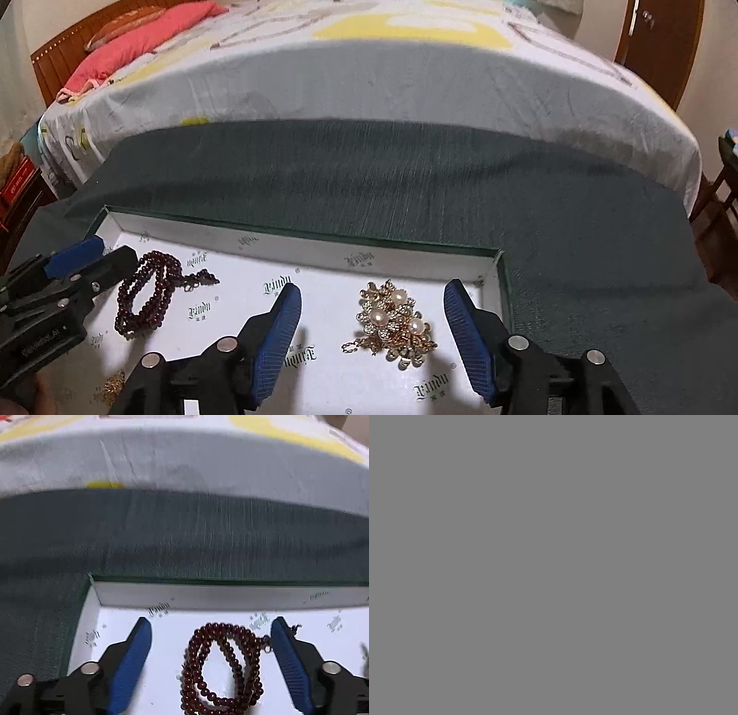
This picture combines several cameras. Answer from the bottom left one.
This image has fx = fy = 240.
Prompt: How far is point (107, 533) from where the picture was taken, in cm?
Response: About 25.5 cm.

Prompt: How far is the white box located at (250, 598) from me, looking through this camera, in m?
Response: About 0.166 m.

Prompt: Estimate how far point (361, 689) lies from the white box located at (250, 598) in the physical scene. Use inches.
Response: About 4.4 in.

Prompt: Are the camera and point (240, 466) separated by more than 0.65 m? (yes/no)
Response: no

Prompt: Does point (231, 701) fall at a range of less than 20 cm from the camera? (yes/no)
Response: yes

